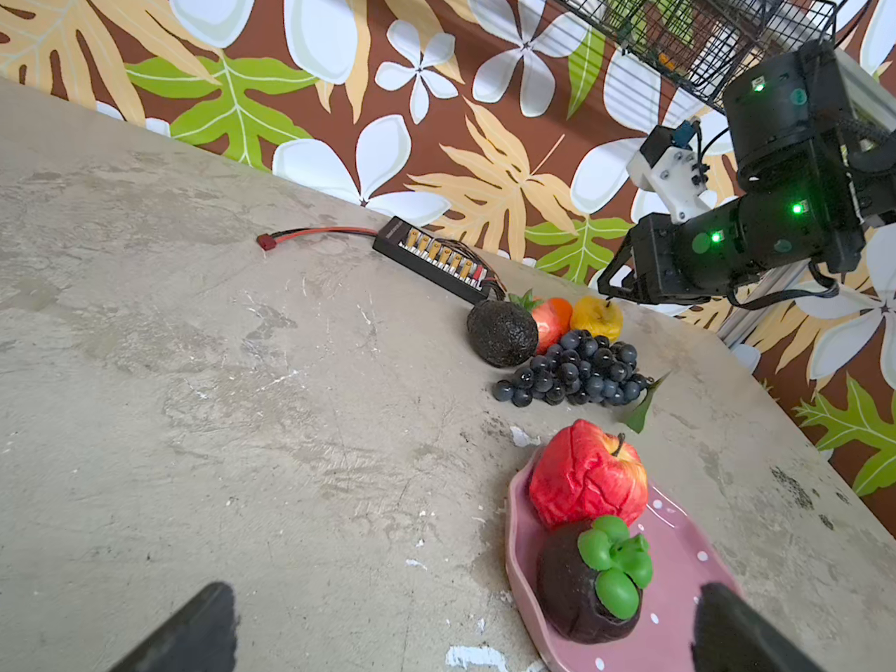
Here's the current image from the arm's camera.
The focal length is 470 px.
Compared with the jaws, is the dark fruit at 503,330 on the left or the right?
Right.

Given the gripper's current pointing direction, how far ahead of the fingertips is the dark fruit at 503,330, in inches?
Around 12.8 in.

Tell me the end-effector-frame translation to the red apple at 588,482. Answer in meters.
Right 0.077 m, then down 0.117 m, then forward 0.164 m.

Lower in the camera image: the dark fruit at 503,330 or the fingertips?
The fingertips.

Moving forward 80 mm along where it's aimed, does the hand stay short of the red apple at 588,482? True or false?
True.

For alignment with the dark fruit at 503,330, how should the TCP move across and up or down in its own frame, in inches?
Right 1.4 in, then down 3.7 in.

